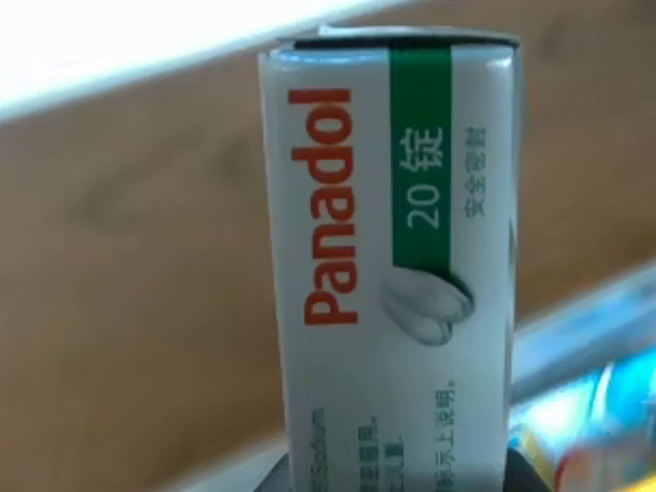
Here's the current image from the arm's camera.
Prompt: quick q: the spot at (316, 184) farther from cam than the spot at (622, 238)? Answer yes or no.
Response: no

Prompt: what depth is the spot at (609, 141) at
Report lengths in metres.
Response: 0.44

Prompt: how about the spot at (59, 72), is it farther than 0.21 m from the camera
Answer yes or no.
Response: yes

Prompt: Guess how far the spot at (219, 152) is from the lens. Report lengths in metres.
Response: 0.46

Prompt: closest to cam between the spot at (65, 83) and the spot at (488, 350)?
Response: spot at (488, 350)

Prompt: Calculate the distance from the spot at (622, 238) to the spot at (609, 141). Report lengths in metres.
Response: 0.07

